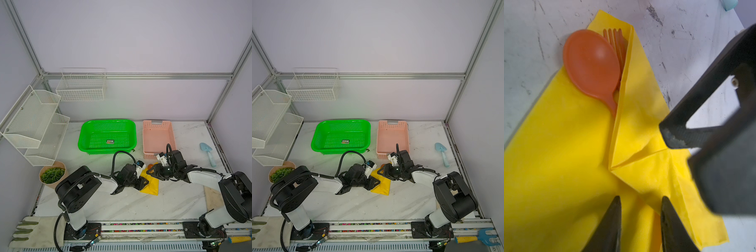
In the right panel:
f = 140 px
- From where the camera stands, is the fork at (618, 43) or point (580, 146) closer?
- point (580, 146)
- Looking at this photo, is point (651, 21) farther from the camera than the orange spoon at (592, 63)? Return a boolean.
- true
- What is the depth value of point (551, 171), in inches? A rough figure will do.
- about 3 inches
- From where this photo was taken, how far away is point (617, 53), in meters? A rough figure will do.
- about 0.12 meters
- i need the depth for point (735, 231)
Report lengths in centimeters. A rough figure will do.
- about 15 centimeters
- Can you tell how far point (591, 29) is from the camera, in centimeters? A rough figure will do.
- about 12 centimeters
